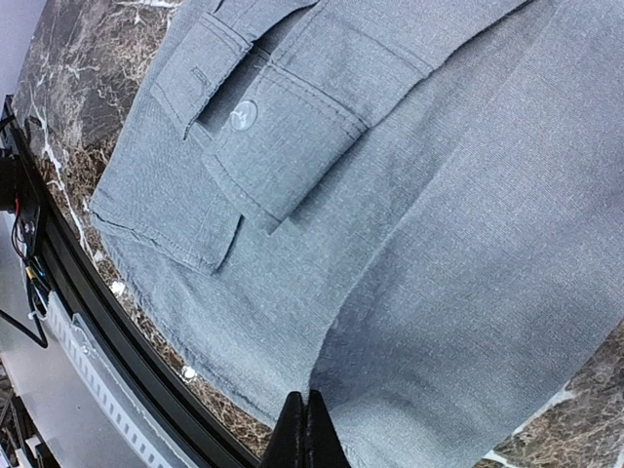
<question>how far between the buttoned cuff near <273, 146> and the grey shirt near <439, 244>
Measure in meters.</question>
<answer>0.068 m.</answer>
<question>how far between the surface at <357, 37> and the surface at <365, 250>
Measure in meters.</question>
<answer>0.080 m.</answer>
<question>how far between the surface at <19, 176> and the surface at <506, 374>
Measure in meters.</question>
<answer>0.433 m.</answer>
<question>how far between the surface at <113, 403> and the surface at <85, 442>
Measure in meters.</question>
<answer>0.148 m.</answer>
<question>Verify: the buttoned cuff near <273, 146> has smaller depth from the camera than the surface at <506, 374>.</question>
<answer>No.</answer>
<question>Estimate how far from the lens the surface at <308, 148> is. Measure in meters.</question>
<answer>0.118 m.</answer>
